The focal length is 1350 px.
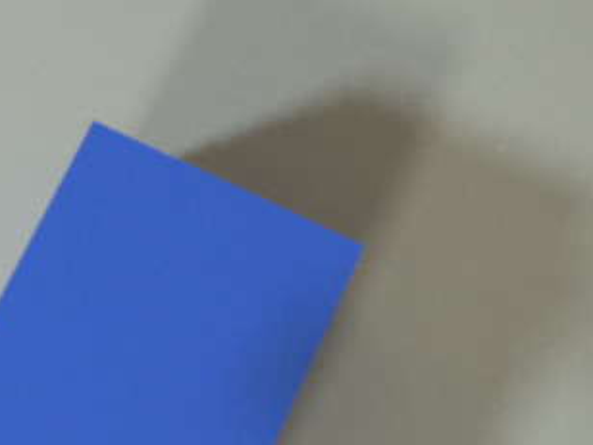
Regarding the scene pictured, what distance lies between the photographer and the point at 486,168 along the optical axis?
0.235 meters

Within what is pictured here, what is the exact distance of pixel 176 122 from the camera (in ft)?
0.763

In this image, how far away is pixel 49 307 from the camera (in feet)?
0.614

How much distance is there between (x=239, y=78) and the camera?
0.772 feet

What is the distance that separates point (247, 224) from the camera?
19.2 cm

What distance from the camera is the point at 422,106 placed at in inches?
9.32

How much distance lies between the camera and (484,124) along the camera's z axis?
23.7cm

